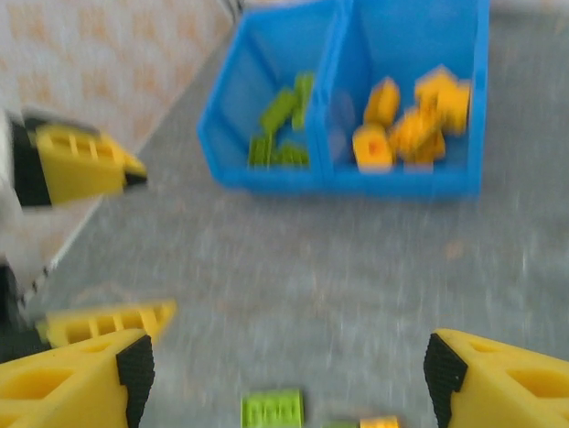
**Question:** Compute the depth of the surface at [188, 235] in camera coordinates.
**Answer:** 50.7 cm.

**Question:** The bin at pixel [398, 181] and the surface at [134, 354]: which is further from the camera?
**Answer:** The bin at pixel [398, 181].

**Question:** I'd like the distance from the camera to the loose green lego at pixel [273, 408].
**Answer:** 35.0 cm.

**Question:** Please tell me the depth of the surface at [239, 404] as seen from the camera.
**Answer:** 37.5 cm.

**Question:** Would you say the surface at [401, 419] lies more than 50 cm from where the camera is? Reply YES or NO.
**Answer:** NO.

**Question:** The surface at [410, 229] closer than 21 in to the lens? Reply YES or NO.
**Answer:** YES.

